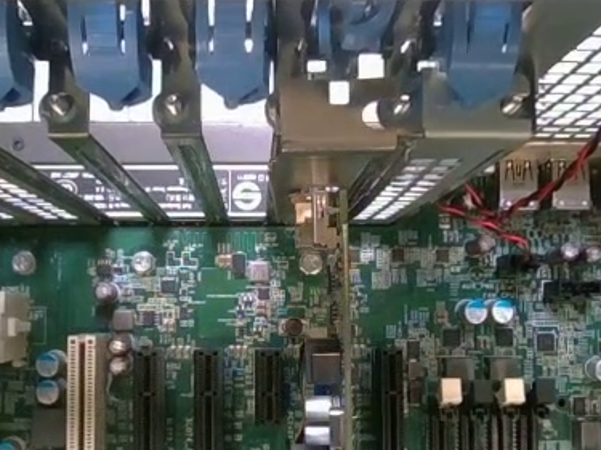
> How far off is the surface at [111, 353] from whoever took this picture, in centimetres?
20.7 cm
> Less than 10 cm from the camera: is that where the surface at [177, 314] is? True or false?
false
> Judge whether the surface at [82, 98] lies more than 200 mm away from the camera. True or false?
false
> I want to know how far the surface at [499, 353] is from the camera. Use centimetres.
22.3 cm
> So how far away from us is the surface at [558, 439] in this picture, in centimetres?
21.9 cm
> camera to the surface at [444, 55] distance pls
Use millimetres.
109 mm
